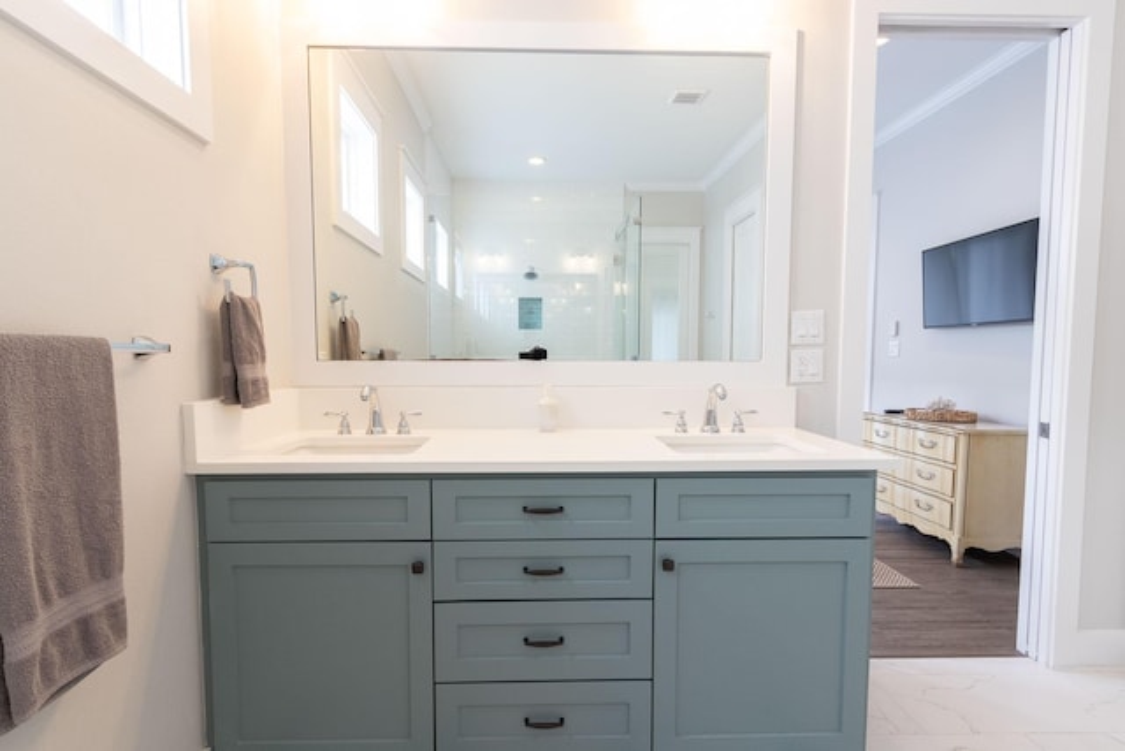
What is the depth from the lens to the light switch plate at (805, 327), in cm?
177.2
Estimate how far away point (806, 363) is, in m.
1.780
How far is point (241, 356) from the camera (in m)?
1.310
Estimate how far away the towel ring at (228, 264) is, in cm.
132.5
